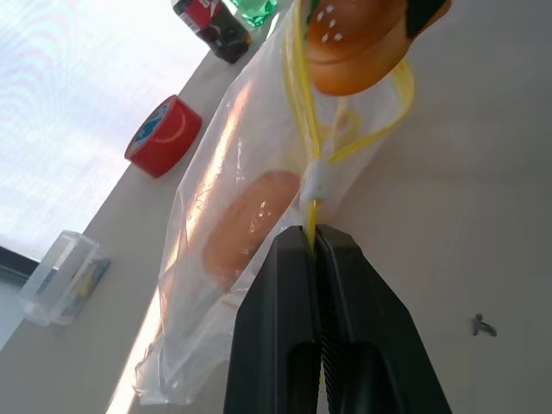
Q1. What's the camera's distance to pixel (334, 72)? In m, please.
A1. 0.120 m

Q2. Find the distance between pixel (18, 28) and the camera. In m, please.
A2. 0.668 m

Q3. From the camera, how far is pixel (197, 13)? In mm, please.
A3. 470 mm

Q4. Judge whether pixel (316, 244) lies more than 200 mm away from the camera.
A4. nope

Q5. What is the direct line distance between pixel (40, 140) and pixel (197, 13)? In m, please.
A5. 0.479 m

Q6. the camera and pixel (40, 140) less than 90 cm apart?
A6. yep

